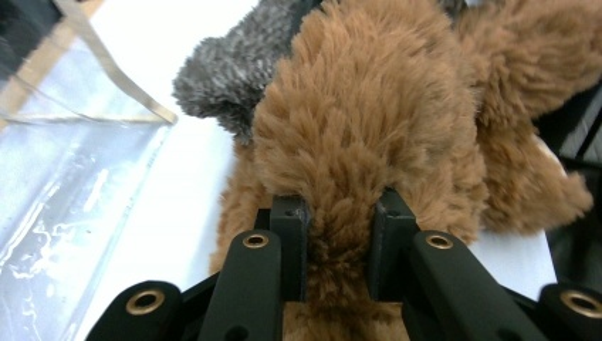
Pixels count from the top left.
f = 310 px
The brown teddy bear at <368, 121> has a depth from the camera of 8.6 centimetres.
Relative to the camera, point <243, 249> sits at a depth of 6.9 centimetres.
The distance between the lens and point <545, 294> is 5.8 centimetres.
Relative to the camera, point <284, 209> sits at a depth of 8.2 centimetres.
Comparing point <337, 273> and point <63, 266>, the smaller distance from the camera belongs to point <337, 273>.
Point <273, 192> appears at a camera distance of 9.1 centimetres.
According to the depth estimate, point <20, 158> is 30.3 centimetres from the camera.
